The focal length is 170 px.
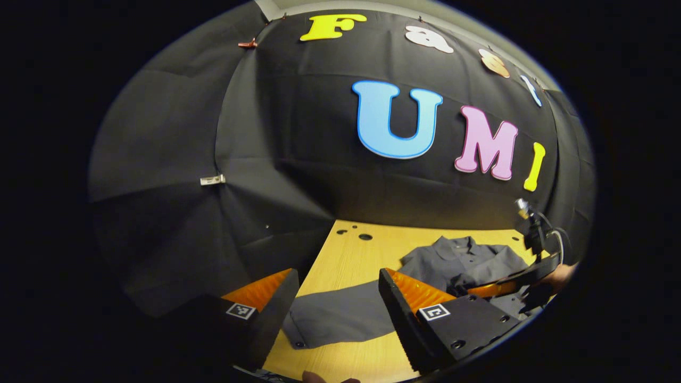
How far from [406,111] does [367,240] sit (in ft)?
1.763

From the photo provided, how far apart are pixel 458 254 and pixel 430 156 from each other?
1.372 feet

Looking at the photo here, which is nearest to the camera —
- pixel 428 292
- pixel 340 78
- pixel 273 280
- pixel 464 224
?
pixel 428 292

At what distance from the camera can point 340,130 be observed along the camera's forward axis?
0.551 metres

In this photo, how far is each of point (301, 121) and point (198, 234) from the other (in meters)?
0.559

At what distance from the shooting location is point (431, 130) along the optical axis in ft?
1.670

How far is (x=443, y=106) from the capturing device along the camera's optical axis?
46.6 cm

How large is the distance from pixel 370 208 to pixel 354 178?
0.519ft

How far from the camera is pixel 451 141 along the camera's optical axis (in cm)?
51.5

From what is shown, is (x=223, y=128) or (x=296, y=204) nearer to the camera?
(x=223, y=128)

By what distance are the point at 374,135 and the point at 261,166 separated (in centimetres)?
42.5

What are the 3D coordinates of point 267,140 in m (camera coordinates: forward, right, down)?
(0.567, -0.275, -0.231)

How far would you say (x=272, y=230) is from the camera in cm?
62.8

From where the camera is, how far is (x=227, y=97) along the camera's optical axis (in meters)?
0.409

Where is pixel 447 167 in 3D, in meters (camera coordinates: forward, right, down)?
(0.560, 0.410, -0.119)

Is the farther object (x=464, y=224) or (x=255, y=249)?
(x=464, y=224)

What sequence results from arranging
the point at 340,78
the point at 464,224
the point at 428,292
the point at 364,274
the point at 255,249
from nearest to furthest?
the point at 428,292 → the point at 364,274 → the point at 340,78 → the point at 255,249 → the point at 464,224

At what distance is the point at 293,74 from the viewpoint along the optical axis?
1.542 feet

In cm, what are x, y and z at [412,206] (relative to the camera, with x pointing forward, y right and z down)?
(65.5, 29.3, 5.5)

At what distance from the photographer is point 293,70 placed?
462 millimetres

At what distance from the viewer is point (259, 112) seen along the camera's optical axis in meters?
0.515

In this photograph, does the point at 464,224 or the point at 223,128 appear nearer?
the point at 223,128

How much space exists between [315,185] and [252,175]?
0.241 meters
